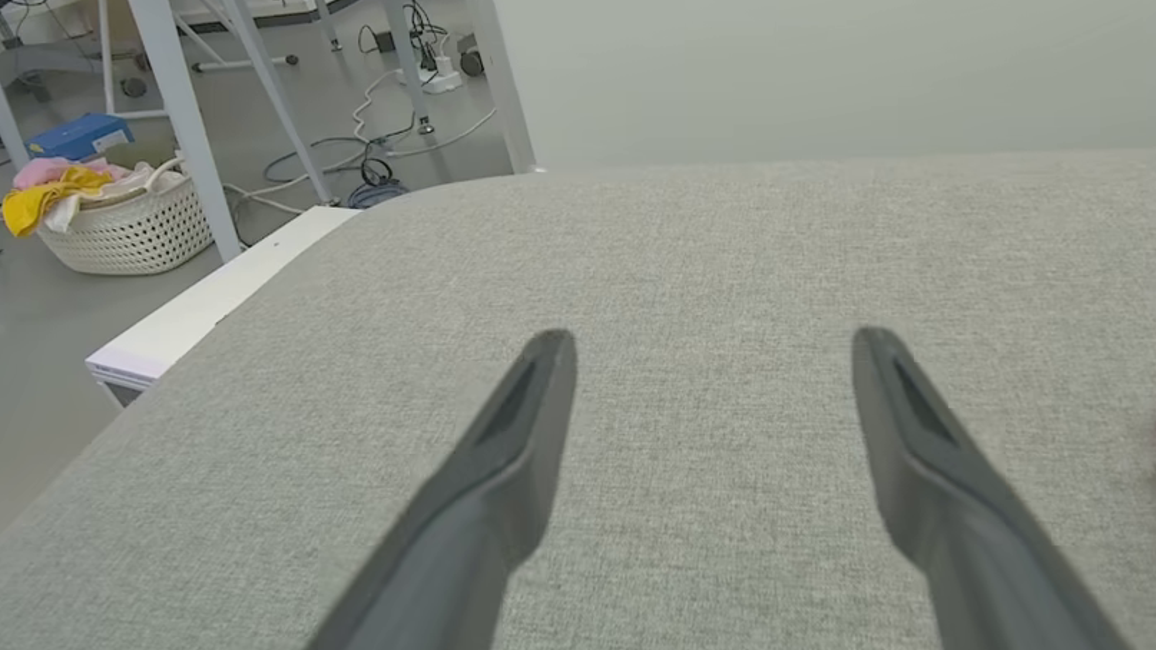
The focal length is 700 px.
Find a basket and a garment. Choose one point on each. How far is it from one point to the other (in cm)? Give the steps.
Basket: pixel (141, 232), depth ≈ 116.7 cm
Garment: pixel (26, 204), depth ≈ 110.5 cm
Offset in the image plane ≈ 15.9 cm
Depth offset = 116.7 - 110.5 = 6.2 cm
Straight-line distance = sqrt(offset in the image plane^2 + depth offset^2) = sqrt(15.9^2 + 6.2^2) = 17.1 cm
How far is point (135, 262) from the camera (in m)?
1.194
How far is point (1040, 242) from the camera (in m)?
0.312
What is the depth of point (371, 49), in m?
2.299
